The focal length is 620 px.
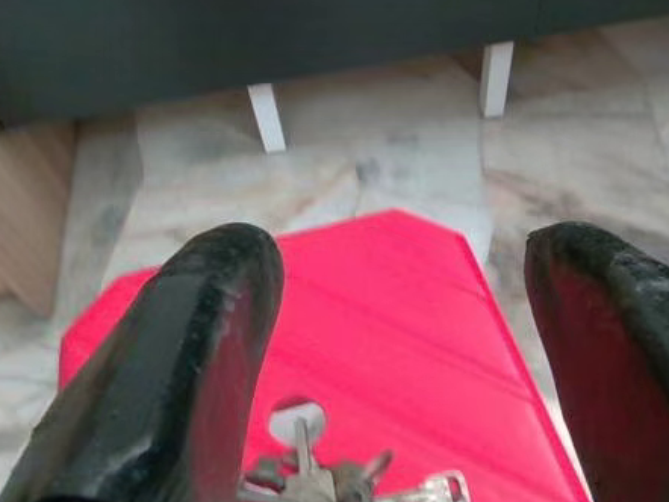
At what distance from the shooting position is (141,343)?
64 millimetres

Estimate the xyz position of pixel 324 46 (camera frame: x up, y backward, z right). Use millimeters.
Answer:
(288, -853, -14)

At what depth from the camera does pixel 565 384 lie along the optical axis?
0.283 ft

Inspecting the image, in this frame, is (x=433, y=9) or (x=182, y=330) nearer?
(x=182, y=330)

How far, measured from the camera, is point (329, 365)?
1.157ft

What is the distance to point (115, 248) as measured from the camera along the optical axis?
39.98 inches

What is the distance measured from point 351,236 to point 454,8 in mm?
562

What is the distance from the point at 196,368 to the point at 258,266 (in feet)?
0.084

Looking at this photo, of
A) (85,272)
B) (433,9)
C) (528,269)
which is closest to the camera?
(528,269)

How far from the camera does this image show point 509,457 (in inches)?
12.07

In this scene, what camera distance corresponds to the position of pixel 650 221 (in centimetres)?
93.2

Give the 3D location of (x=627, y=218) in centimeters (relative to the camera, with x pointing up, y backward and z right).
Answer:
(5.2, -94.1, 46.9)

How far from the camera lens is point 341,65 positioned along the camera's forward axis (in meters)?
0.878

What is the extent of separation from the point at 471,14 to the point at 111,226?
0.670 m

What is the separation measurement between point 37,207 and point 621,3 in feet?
3.065

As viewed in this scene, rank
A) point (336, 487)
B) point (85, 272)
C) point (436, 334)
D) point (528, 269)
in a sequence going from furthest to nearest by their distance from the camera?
point (85, 272) → point (436, 334) → point (336, 487) → point (528, 269)

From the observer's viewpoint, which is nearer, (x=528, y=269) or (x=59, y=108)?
(x=528, y=269)

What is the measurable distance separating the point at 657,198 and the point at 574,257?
100.9 centimetres

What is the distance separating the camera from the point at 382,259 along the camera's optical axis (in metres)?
0.396

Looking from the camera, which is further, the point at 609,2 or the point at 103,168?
the point at 103,168

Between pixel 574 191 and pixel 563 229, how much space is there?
3.186ft

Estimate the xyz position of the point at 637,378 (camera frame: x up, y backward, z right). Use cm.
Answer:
(-1.4, -6.3, 3.2)

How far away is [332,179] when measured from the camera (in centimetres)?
106.1
